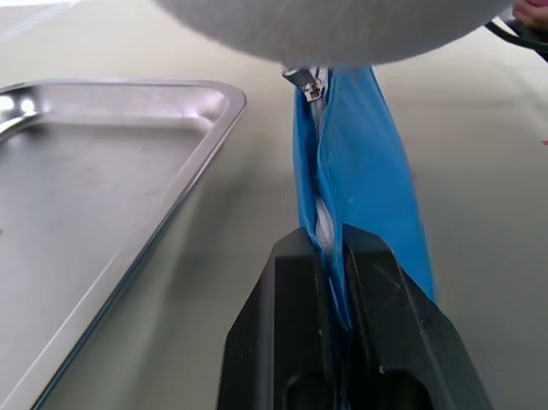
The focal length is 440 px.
What's the camera depth reading for the point at column 291, row 283? Roughly is fine. 3 inches
What's the distance to the point at column 90, row 132 from the camera position? Roughly is fine. 13 inches
In this picture, how far from the camera is the point at column 138, row 299? Roughly is fine. 7 inches
distance from camera to the point at column 535, row 190? Roughly is fine. 8 inches
Find the distance between the point at column 544, row 186 and the camera. Roughly is fine. 8 inches
Depth of the point at column 450, row 168 from the viewer? Roughly is fine. 9 inches
